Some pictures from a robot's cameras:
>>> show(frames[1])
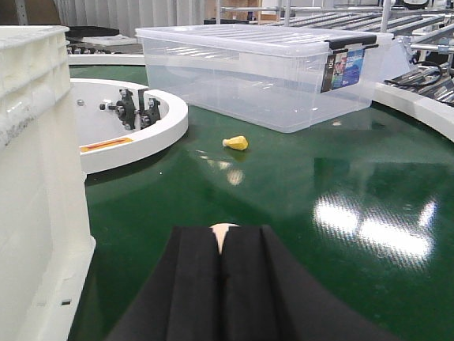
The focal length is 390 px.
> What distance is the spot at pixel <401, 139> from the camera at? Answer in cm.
74.7 cm.
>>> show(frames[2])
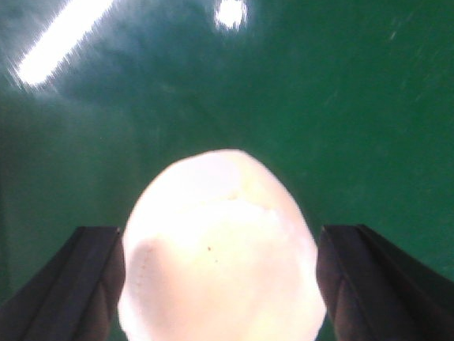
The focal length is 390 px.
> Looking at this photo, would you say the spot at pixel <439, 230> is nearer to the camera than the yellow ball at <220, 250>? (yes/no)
No.
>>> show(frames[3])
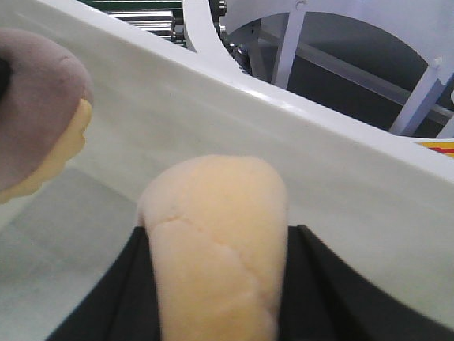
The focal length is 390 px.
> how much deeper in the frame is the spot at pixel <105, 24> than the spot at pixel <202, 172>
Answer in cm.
13.1 cm.
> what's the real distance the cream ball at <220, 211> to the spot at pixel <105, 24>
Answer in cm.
18.7 cm.
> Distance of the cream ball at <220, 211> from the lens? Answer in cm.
9.6 cm.
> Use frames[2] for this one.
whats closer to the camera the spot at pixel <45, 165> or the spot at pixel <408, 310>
The spot at pixel <408, 310>.
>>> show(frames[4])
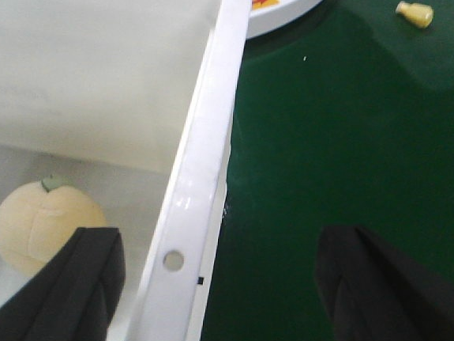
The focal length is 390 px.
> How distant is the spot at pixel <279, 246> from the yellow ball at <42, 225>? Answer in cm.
20.6 cm.
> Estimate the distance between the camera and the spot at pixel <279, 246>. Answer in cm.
37.4 cm.
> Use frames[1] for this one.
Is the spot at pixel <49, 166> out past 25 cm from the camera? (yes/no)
Yes.
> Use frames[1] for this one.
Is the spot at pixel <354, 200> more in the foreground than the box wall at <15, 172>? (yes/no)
No.
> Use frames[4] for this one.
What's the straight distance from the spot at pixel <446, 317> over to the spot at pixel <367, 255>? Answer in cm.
3.1 cm.
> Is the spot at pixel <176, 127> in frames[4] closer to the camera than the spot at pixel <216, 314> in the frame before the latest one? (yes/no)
No.
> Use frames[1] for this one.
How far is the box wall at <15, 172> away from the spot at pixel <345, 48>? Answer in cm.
68.9 cm.
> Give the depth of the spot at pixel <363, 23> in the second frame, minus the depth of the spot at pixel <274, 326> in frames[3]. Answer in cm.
10.2 cm.
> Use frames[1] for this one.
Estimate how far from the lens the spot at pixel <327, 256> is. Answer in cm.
42.3 cm.
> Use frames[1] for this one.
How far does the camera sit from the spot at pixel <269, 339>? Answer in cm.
8.1 cm.
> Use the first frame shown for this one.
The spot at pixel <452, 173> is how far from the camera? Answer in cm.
61.3 cm.
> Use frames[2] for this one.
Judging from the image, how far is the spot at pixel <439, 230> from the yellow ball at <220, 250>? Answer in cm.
12.7 cm.
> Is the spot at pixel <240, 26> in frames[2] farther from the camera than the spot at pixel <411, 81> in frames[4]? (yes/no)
No.
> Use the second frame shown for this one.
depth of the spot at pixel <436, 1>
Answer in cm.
18.5 cm.
